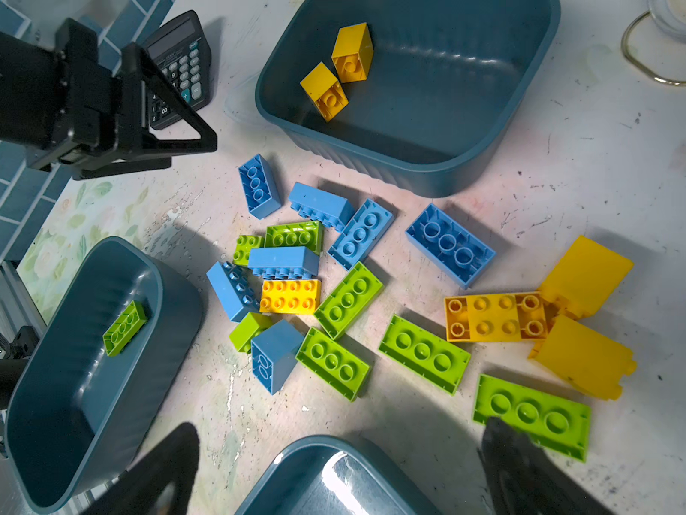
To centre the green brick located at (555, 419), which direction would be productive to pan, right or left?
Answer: Right
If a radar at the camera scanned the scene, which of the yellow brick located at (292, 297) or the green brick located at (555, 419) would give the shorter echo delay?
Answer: The green brick
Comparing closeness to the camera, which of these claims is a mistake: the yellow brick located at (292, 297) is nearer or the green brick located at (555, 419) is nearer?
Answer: The yellow brick is nearer
